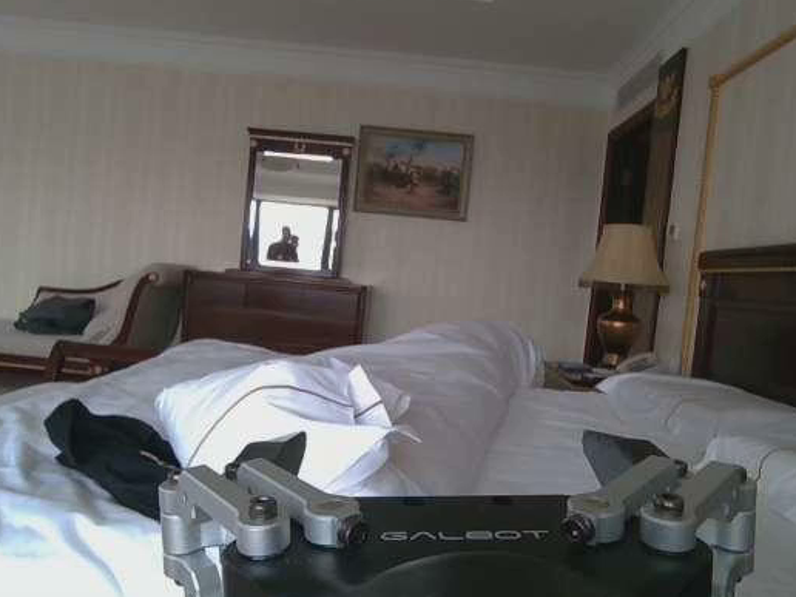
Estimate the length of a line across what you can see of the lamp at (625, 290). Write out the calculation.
Actual size ≈ 54.2 cm
Edge pixels: (606, 226), (637, 331)
Size in pixels = sqrt((637 - 606)^2 + (331 - 226)^2) = 109 px
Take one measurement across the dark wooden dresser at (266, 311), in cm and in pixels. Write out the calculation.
Actual size ≈ 113.4 cm
Edge pixels: (184, 304), (362, 320)
Size in pixels = sqrt((362 - 184)^2 + (320 - 304)^2) = 179 px
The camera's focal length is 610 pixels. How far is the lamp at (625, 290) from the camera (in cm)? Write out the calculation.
Depth = focal length * actual size / size in pixels = 610 * 54.2 / 109 = 303.3 cm
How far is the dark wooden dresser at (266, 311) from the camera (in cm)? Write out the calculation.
Depth = focal length * actual size / size in pixels = 610 * 113.4 / 179 = 386.4 cm
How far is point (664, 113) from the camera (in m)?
3.235
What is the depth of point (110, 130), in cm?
426.8
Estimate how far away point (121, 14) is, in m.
3.935
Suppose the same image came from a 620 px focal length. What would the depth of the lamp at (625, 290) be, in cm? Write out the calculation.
Depth = focal length * actual size / size in pixels = 620 * 54.2 / 109 = 308.3 cm
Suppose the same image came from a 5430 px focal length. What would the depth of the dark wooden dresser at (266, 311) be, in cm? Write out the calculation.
Depth = focal length * actual size / size in pixels = 5430 * 113.4 / 179 = 3440.0 cm
